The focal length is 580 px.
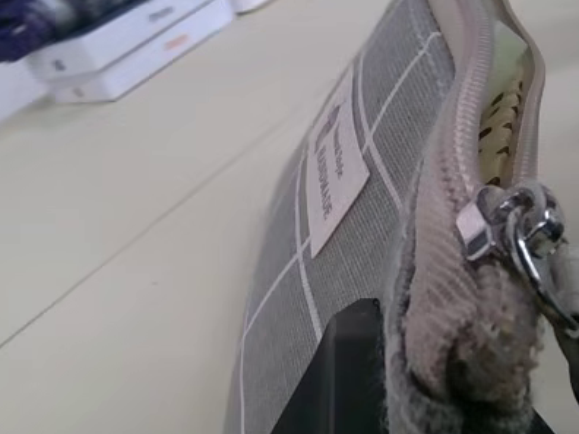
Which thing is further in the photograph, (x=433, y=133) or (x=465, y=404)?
(x=433, y=133)

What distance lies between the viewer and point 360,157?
130 millimetres

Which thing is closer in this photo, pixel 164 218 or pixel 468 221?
pixel 468 221

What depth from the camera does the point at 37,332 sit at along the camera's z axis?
0.805 feet

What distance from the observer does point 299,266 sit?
140mm

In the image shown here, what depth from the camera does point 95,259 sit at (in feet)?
0.93

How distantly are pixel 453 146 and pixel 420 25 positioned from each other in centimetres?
6.5

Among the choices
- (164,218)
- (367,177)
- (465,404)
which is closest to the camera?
(465,404)

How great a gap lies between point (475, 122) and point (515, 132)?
0.01 metres

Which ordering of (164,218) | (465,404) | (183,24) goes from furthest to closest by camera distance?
(183,24) > (164,218) > (465,404)

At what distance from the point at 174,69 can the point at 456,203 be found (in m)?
0.48

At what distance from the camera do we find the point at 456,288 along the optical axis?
59mm

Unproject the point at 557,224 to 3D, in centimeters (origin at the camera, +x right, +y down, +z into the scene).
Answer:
(2.9, 0.1, 6.0)

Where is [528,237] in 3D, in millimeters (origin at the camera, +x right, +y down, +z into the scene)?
(26, 2, 60)

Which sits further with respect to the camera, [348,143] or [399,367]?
[348,143]

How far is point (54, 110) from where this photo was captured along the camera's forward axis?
1.810 ft

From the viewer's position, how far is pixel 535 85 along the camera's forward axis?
3.94 inches

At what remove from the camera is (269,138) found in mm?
323

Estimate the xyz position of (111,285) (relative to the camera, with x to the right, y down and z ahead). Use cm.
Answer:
(-7.7, 3.0, 25.4)

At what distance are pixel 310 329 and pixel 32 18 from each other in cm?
46.4

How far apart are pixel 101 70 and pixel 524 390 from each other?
493mm

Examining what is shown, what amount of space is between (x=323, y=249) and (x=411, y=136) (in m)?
0.03

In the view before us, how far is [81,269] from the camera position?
0.28 meters
